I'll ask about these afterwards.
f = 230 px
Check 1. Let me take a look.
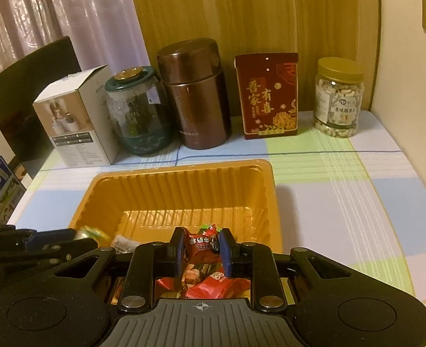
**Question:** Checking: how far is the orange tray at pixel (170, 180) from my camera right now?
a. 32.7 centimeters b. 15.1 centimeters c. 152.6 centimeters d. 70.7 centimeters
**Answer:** a

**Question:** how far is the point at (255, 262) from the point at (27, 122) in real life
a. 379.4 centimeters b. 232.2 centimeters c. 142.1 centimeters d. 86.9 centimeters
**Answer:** d

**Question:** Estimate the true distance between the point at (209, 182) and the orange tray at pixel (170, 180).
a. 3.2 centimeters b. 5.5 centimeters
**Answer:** b

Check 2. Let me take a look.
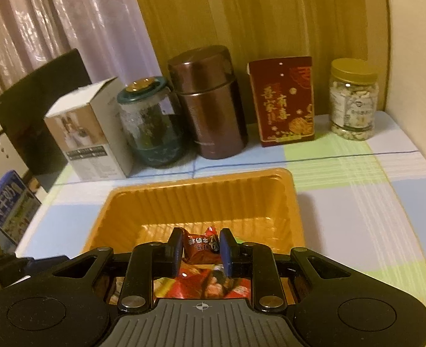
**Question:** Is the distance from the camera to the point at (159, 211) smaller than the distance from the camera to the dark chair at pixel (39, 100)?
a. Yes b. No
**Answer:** a

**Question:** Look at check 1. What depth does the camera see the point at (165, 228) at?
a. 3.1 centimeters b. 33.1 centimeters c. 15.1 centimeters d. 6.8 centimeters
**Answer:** b

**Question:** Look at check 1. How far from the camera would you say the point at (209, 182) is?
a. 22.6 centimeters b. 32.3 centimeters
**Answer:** b

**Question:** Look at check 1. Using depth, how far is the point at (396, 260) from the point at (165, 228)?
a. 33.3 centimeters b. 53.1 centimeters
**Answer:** a

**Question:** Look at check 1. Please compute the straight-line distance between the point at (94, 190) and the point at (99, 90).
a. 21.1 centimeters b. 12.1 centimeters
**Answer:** a

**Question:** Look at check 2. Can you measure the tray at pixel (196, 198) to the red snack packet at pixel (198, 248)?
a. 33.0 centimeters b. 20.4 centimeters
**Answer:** b

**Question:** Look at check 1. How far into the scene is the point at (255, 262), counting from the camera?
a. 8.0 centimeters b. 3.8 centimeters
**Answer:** a

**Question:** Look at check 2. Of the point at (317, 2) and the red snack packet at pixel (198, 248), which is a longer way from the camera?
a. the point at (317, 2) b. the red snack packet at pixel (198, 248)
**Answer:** a

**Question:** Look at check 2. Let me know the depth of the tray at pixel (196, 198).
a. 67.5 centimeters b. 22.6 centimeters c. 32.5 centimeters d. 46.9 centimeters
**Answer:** c

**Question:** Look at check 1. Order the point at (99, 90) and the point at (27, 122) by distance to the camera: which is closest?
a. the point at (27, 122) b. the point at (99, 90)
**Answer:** b

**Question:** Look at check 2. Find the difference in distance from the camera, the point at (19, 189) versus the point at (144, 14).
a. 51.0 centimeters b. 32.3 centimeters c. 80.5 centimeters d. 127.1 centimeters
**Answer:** b

